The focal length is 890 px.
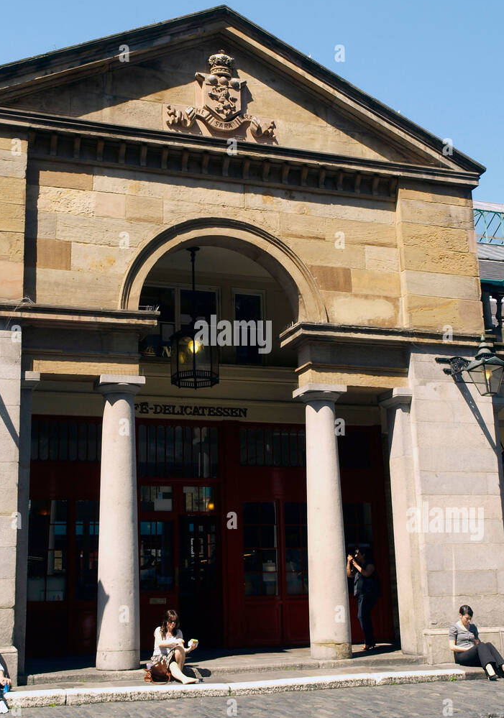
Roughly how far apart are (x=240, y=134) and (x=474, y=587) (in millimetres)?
8995

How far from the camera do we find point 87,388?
16606mm

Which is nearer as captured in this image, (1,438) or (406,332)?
(1,438)

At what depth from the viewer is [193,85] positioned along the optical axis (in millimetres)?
15899

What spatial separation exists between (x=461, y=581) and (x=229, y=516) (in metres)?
4.84

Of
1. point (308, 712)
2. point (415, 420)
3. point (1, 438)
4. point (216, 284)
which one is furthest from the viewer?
point (216, 284)

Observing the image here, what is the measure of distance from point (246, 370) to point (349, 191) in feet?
13.9

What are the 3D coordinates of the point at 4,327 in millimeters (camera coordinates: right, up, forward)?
(-3836, 491, 13709)

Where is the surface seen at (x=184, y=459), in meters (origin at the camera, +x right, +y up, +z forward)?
(-1.37, -2.05, 18.02)

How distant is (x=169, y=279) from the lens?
1847 cm

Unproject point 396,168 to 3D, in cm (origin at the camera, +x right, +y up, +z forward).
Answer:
(272, 359, 1685)

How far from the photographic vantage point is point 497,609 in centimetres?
1546

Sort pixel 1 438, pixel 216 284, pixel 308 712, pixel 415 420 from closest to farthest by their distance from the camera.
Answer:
pixel 308 712, pixel 1 438, pixel 415 420, pixel 216 284

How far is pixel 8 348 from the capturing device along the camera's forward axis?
13645 mm

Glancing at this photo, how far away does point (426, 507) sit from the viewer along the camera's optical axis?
50.6 feet

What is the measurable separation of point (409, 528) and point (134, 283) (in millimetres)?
6378

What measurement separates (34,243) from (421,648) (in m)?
9.34

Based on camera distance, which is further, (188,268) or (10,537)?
(188,268)

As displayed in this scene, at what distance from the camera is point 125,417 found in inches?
556

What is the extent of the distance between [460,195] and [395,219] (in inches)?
60.6

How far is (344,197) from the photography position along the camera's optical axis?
1660 centimetres

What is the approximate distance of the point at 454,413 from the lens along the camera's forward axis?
52.8ft

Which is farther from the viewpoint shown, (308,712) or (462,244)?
(462,244)
